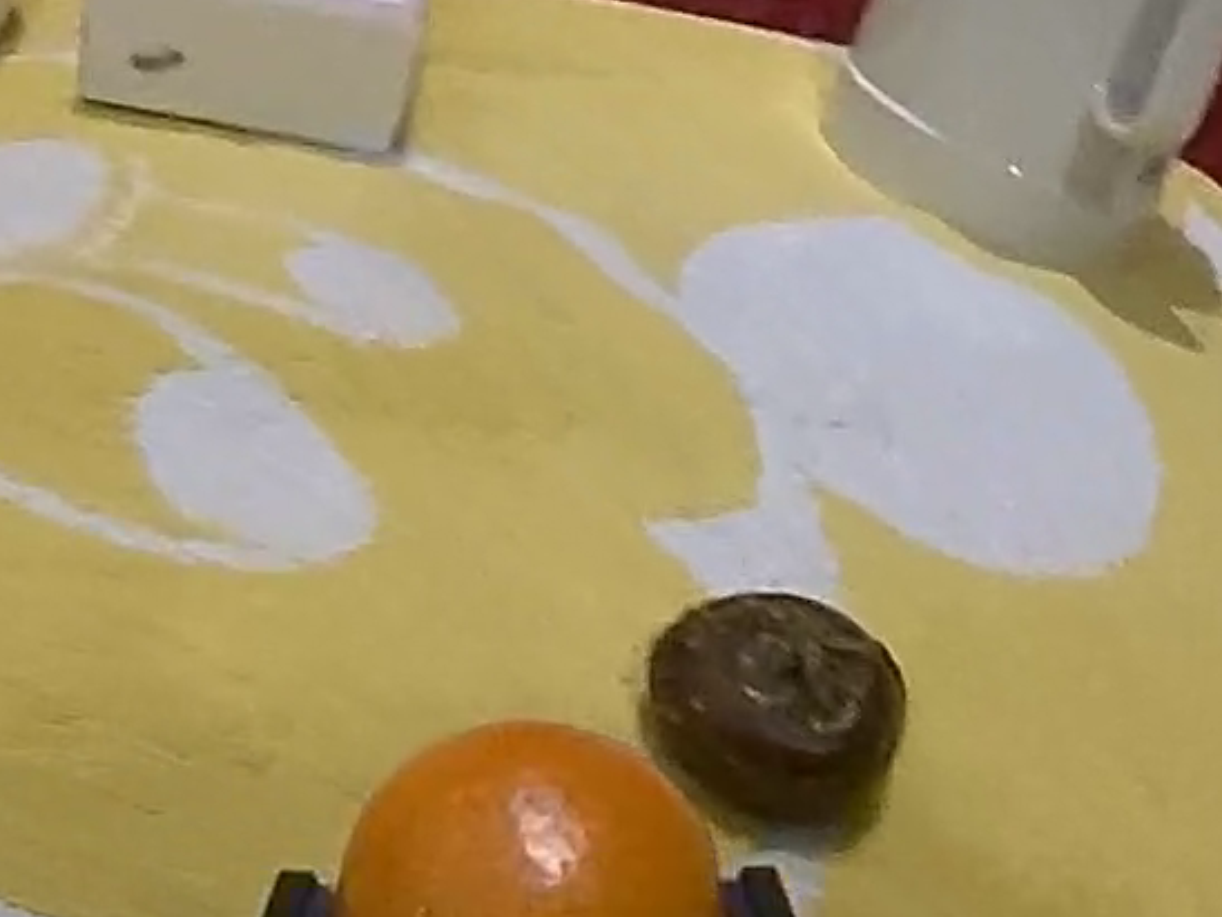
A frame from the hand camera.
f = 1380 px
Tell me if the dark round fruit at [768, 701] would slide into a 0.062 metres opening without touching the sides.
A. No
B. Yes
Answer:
B. Yes
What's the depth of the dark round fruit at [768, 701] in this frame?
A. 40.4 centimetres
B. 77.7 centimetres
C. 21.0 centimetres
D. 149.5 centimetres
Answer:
C. 21.0 centimetres
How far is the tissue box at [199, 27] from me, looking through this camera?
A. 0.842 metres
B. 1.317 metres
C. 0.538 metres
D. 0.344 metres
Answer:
D. 0.344 metres
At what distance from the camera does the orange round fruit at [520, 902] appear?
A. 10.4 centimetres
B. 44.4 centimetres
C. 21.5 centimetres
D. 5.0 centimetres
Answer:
A. 10.4 centimetres
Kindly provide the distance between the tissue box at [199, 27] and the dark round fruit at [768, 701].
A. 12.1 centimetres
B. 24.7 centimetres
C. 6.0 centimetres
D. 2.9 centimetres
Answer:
B. 24.7 centimetres
